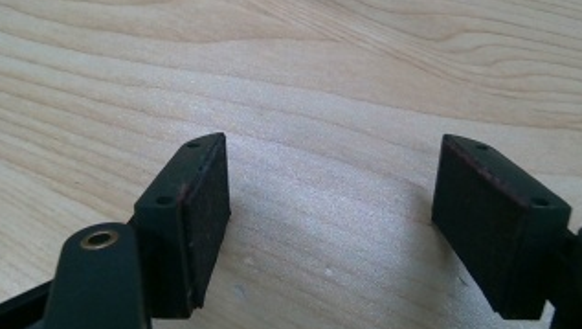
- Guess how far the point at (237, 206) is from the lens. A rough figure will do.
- 11 cm
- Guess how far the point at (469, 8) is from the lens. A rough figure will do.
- 15 cm
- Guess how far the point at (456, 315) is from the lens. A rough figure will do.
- 10 cm
